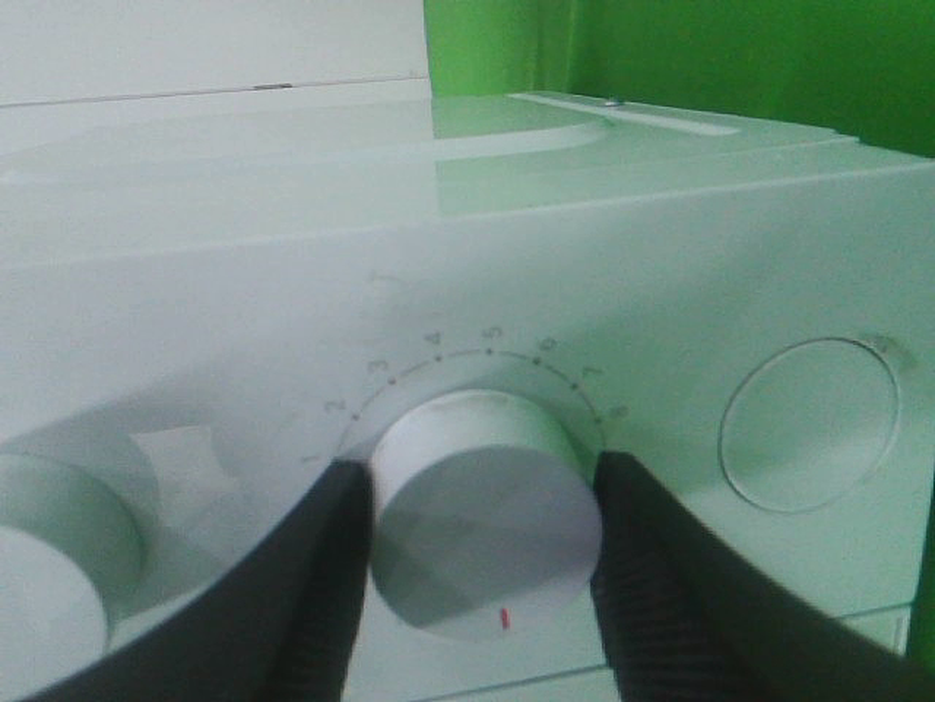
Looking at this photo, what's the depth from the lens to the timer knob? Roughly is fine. 0.11 metres
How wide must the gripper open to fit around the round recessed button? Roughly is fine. 0.03 metres
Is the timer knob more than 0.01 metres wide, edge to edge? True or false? True
